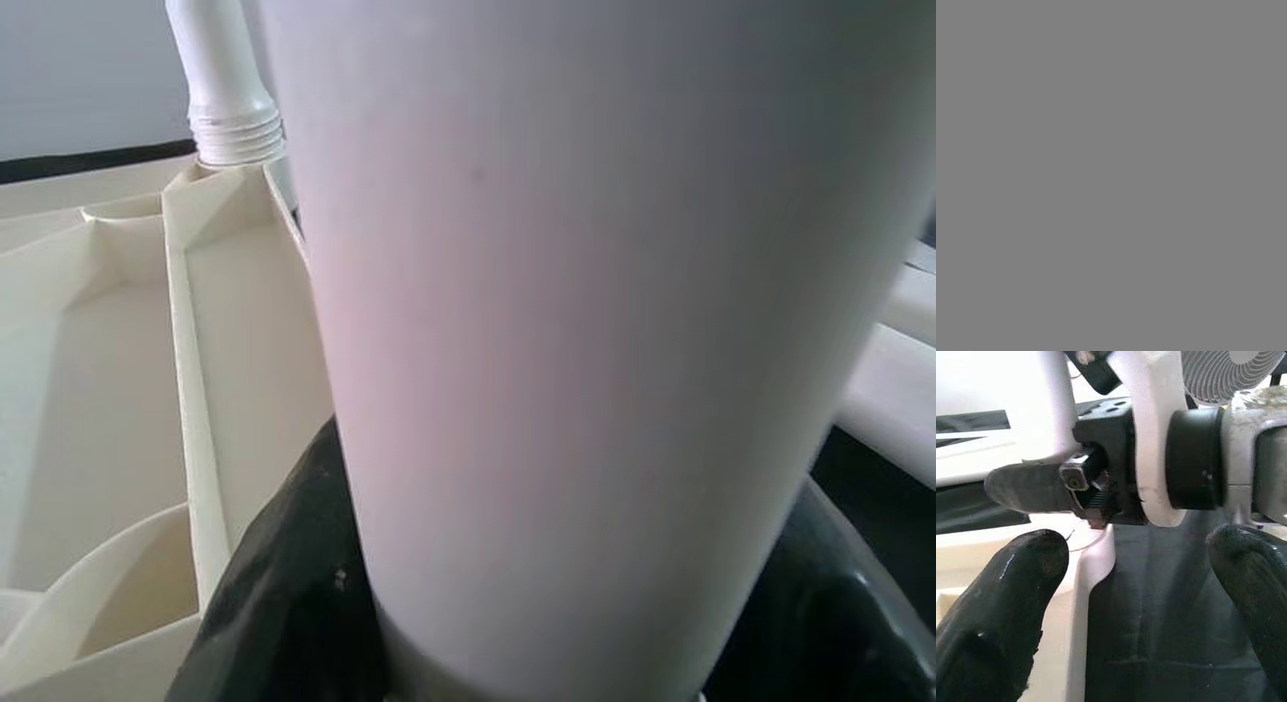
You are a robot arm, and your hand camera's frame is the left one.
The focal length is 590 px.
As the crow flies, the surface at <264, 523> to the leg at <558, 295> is 0.041 m.
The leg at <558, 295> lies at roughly 0.046 m from the camera.
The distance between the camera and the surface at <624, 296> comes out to 0.046 m.
